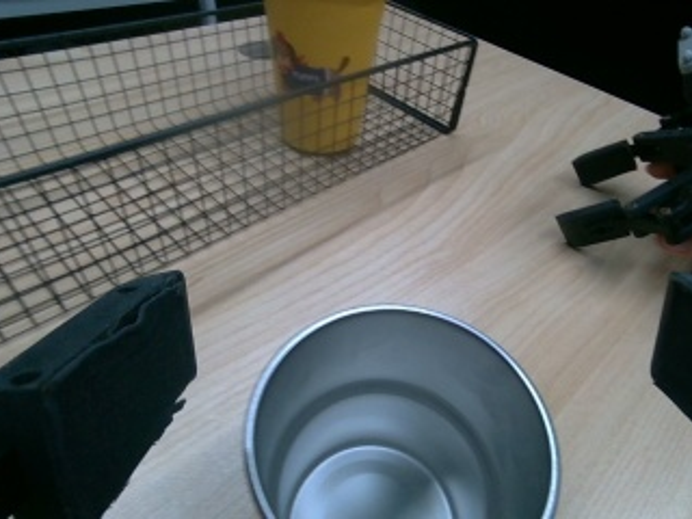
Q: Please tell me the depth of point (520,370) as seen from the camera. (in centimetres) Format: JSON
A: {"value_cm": 12.9}
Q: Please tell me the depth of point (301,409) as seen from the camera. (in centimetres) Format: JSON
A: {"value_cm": 15.9}
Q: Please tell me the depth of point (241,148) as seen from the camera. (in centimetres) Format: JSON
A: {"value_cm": 34.9}
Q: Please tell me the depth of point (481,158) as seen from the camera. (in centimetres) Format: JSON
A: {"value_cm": 36.7}
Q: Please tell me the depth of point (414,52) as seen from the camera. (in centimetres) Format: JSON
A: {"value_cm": 51.6}
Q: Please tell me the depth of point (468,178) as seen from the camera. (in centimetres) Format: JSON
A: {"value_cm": 34.6}
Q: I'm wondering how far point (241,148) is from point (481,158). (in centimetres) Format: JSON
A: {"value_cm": 18.5}
